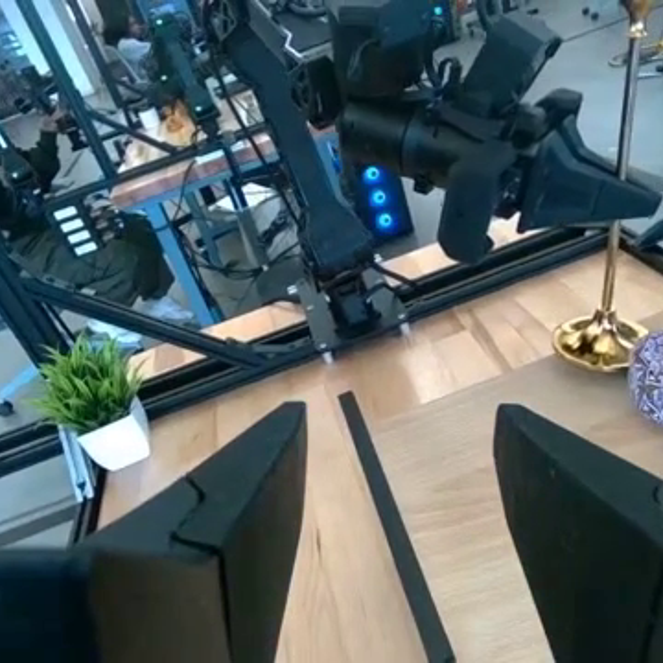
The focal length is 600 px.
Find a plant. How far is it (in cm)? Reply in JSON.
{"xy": [93, 385], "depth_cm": 65.4}
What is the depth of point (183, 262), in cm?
200.0
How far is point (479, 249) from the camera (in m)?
0.336
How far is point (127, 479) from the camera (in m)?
0.697
